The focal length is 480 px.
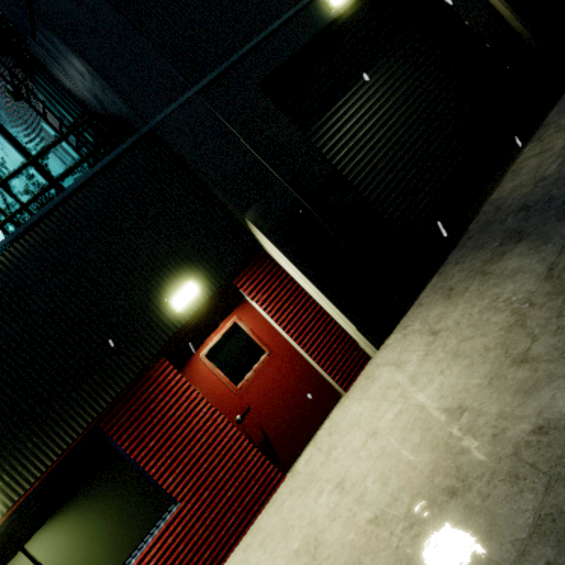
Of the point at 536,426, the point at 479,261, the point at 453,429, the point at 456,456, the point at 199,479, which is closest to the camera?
the point at 536,426

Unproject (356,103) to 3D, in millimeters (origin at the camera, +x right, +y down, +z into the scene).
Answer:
(1373, -3458, 9181)

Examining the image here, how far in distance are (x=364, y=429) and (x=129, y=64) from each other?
20.3 ft

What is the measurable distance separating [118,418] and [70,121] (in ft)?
21.3

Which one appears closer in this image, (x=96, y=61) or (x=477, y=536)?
(x=477, y=536)

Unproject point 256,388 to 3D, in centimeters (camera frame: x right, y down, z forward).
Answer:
(-43, 153, 729)

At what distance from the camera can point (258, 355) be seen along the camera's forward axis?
7.40 m

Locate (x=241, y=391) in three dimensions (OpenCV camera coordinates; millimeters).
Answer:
(-641, 1553, 7187)

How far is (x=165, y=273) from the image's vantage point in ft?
22.7

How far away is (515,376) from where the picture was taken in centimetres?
505

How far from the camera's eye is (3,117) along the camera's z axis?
12661 millimetres

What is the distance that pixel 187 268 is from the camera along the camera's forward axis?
7.05 meters

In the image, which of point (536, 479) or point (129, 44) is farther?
point (129, 44)

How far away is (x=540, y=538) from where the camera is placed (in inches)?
144

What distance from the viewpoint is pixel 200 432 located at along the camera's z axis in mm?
6762

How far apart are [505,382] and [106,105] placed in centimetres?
672

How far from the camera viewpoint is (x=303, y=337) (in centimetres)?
759

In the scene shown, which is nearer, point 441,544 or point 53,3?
point 441,544

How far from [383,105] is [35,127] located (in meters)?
8.47

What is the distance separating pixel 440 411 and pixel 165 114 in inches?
214

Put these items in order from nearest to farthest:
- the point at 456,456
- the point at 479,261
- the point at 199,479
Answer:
the point at 456,456
the point at 199,479
the point at 479,261

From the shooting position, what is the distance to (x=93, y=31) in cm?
684

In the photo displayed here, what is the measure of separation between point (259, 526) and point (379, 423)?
81.4 inches
